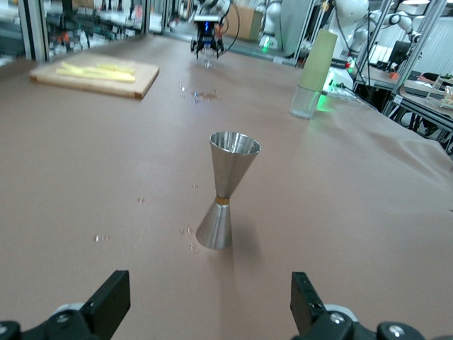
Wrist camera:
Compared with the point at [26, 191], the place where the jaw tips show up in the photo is lower.
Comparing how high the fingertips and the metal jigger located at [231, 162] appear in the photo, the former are lower.
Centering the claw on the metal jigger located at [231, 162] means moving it 1.2 cm right and 6.5 cm up.
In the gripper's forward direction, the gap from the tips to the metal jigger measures 7.7 cm.
